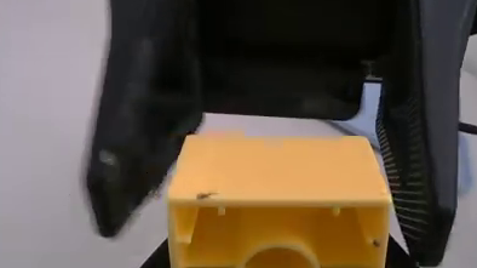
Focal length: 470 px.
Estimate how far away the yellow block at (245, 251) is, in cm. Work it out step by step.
Actual span ≈ 3.3 cm
Endpoints: (168, 251), (386, 251)
Span in pixels = 386 − 168 = 218 px
Depth = focal length × actual span ÷ span in pixels = 470 × 3.3 ÷ 218 = 7.1 cm
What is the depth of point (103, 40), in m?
0.502
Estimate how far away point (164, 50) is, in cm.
10.4
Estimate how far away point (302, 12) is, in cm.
13.7
